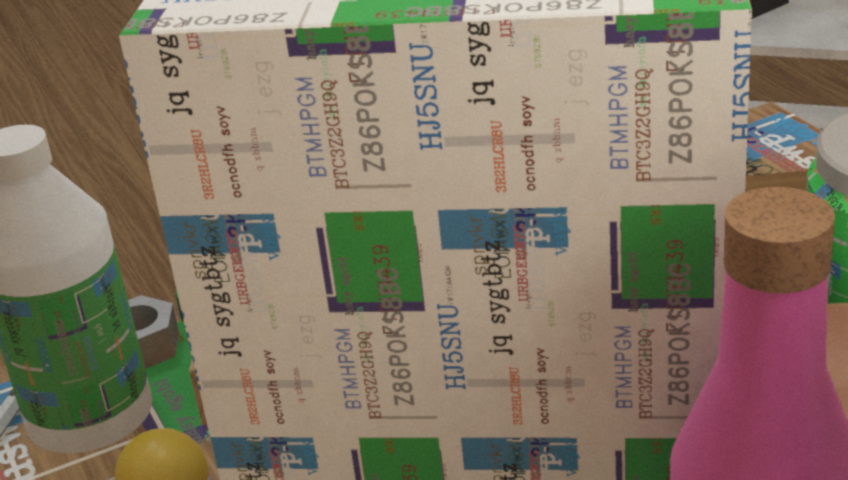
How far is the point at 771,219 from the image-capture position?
0.389 metres

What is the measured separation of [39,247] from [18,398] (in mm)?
97

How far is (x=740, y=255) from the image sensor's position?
15.31 inches

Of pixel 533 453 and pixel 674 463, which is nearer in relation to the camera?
pixel 674 463

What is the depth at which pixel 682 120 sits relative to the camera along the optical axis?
41.3 centimetres

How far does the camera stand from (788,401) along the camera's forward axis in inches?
16.02

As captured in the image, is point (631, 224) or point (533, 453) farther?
point (533, 453)

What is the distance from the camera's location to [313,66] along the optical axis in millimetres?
416

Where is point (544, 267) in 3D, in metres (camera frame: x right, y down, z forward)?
(0.039, 0.009, 0.446)

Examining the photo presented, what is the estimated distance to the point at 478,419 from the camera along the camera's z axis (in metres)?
0.484

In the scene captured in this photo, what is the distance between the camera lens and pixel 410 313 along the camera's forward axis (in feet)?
1.516

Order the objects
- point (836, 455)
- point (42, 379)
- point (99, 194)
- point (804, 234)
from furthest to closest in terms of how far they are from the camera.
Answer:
point (99, 194) → point (42, 379) → point (836, 455) → point (804, 234)

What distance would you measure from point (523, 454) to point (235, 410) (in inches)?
4.07

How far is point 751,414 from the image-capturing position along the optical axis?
410 mm

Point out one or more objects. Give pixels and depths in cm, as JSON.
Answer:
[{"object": "bottle", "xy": [63, 306], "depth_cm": 64.9}]

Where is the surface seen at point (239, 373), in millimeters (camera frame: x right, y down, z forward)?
(-64, 47, 484)

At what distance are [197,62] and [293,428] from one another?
0.144 metres

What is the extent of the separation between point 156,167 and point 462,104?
0.333 ft
